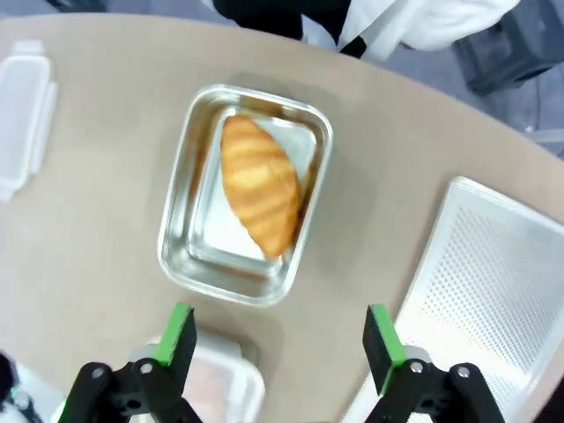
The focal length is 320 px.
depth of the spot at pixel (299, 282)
33.9 cm
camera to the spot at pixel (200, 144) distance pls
29.4 cm
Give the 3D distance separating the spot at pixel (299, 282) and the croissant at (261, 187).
12.2 cm
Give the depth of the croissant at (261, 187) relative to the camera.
27.3 cm
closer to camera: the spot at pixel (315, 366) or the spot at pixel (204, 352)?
the spot at pixel (204, 352)
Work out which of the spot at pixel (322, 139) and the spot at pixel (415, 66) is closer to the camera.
the spot at pixel (322, 139)
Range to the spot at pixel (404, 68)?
109.9 cm
